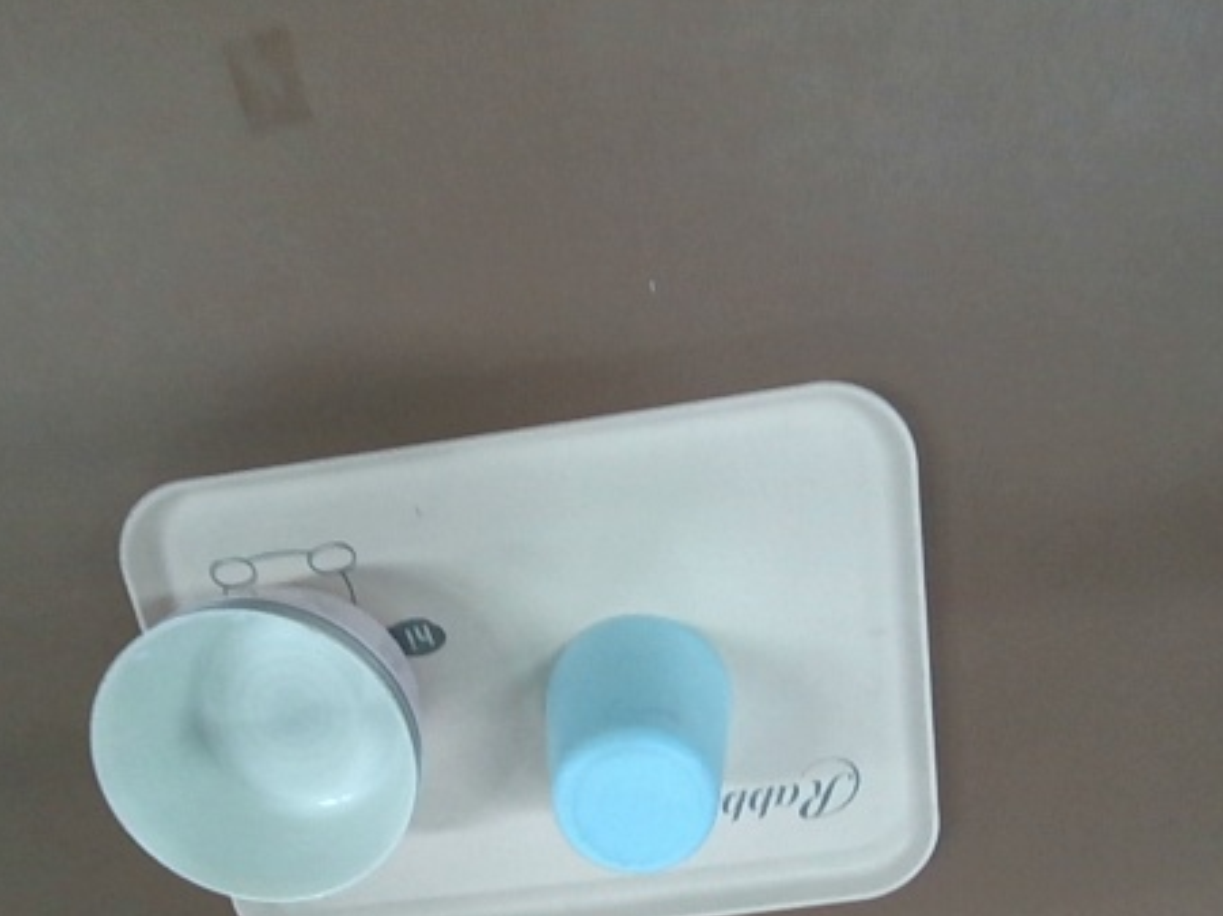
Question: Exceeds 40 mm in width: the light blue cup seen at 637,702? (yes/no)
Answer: yes

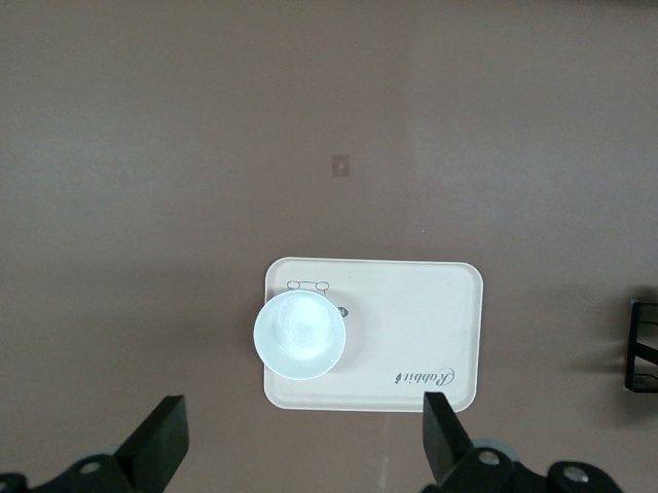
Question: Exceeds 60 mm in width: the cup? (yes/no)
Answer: yes

